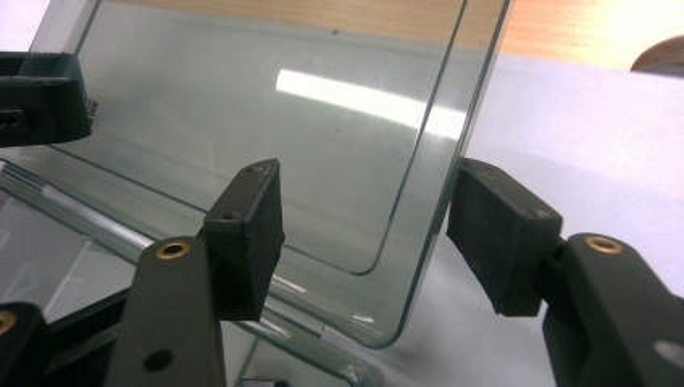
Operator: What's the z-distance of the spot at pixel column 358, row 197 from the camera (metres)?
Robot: 0.136 metres
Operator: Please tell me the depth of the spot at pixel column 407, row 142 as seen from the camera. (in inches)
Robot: 5.5 inches
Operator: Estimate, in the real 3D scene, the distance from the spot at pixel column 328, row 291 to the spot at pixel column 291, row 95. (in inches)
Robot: 3.6 inches
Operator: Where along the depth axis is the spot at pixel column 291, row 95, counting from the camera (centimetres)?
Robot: 16.4 centimetres
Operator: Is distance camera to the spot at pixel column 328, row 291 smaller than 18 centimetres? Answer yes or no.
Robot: yes
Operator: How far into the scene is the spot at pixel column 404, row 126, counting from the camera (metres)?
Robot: 0.142 metres
